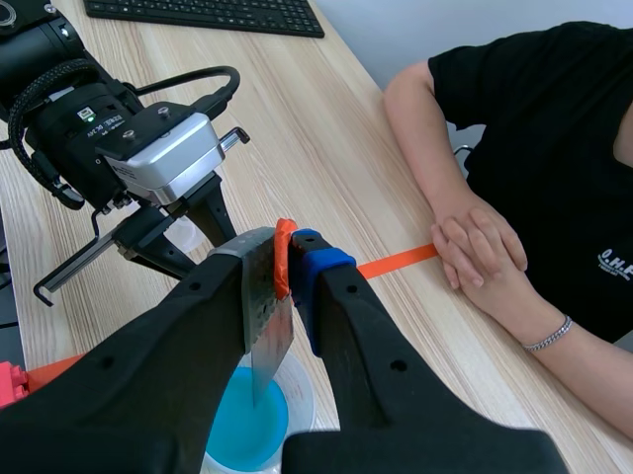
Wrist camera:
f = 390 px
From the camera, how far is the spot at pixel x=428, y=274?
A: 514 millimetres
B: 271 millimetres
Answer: A
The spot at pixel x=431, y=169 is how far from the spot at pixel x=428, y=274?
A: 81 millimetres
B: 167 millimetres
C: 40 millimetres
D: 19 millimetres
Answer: B
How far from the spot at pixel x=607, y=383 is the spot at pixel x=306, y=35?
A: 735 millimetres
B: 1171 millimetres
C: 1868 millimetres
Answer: A
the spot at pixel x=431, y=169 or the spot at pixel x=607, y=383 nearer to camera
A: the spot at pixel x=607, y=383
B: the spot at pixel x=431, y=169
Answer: A
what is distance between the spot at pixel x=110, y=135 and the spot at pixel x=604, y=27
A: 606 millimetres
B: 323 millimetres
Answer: A
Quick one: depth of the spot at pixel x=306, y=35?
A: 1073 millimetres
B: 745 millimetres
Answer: B
